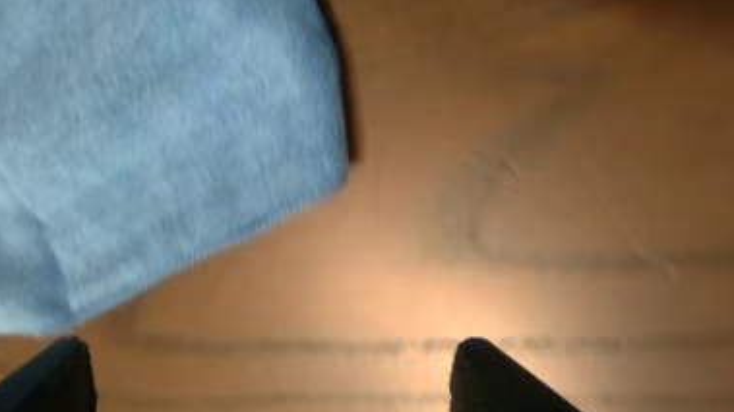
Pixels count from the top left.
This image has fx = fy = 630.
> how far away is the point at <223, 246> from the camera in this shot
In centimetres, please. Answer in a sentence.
From where the picture was taken, the point at <223, 246> is about 21.2 cm away.
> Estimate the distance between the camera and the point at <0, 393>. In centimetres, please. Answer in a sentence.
From the viewpoint of this photo, the point at <0, 393> is 7.4 cm away.
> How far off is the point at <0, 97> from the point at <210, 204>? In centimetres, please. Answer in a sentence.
The Euclidean distance from the point at <210, 204> to the point at <0, 97> measures 10.1 cm.
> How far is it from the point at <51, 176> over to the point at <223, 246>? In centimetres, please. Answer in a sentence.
The actual distance between the point at <51, 176> and the point at <223, 246> is close to 7.9 cm.
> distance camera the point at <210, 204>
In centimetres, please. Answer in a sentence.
In camera coordinates, the point at <210, 204> has a depth of 20.7 cm.
